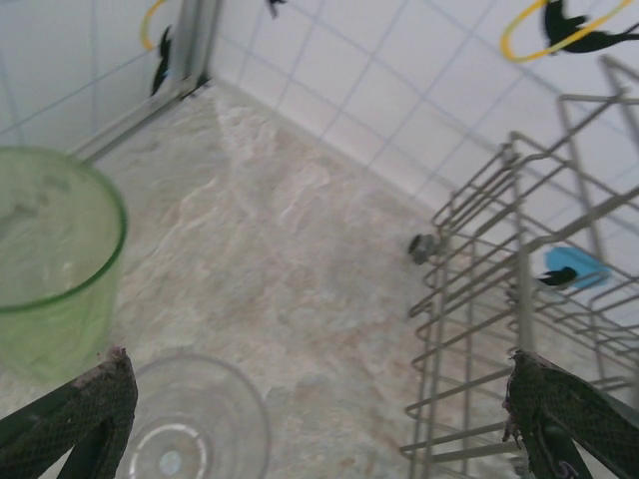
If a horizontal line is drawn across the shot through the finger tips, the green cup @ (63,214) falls above it.
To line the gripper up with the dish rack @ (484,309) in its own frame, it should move 7 inches right and 8 inches down.
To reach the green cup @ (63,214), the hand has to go left.
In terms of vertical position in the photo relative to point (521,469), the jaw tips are further up.
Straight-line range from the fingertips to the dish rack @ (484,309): 16 inches.
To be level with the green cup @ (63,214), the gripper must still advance 5 inches.
